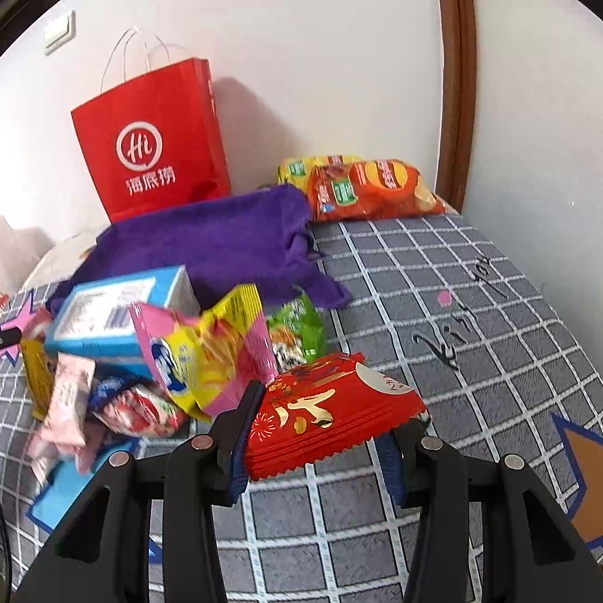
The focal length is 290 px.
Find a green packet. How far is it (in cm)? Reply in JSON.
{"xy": [297, 327], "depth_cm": 19.5}
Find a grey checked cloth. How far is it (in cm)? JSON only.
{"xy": [320, 532], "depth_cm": 13.5}
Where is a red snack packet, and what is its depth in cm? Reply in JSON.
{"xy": [330, 405], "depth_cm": 8.2}
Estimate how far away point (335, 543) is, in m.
0.13
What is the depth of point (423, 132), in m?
0.49
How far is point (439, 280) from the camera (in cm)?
28.7
